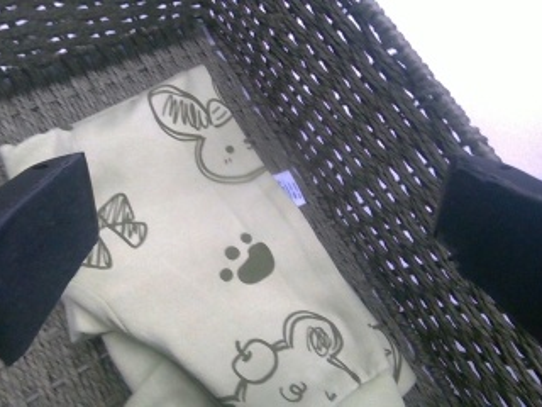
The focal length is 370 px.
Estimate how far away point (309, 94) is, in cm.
21.4
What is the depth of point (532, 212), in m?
0.067
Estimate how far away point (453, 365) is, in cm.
20.7
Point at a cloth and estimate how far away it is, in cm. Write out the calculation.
Location: (209, 278)
Opposite edges: (105, 340), (297, 210)
Apparent size = √((297 − 105)² + (340 − 210)²) = 232 px
True size ≈ 11.7 cm
Depth = focal length × true size ÷ apparent size = 370 × 11.7 ÷ 232 = 18.7 cm
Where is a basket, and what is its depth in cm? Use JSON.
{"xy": [2, 68], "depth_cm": 23.0}
